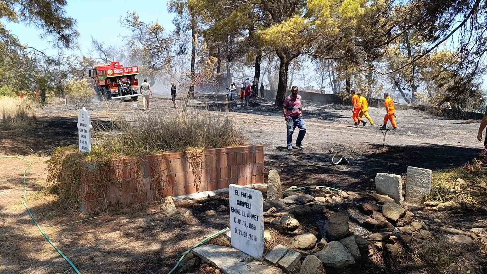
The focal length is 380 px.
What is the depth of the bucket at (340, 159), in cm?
785.9
